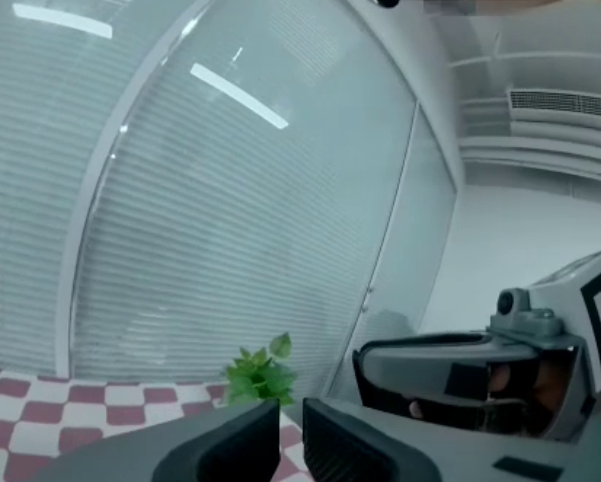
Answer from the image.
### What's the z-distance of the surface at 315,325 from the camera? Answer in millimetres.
Roughly 813 millimetres.

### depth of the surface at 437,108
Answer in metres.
Roughly 1.383 metres.

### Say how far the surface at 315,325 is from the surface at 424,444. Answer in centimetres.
Roughly 81.5 centimetres.

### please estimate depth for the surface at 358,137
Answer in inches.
Roughly 34.7 inches.

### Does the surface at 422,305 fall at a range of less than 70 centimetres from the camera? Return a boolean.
False

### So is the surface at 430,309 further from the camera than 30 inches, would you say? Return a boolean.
True

